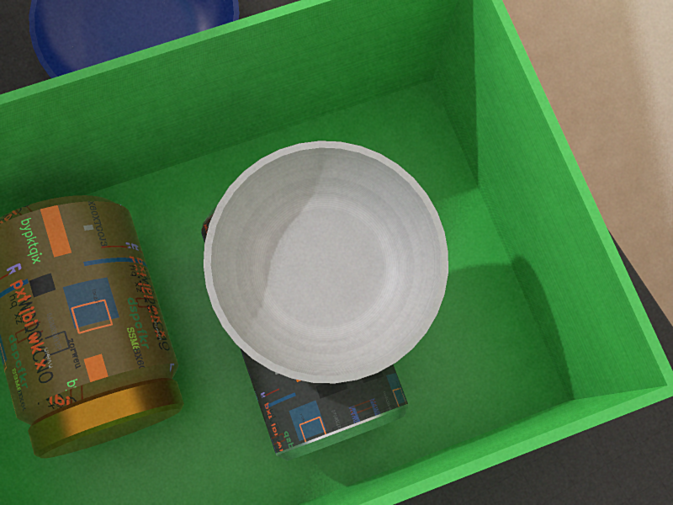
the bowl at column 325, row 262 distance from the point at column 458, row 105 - 12.9 cm.
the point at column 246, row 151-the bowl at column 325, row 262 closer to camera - The bowl at column 325, row 262.
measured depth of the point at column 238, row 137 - 42.3 cm.
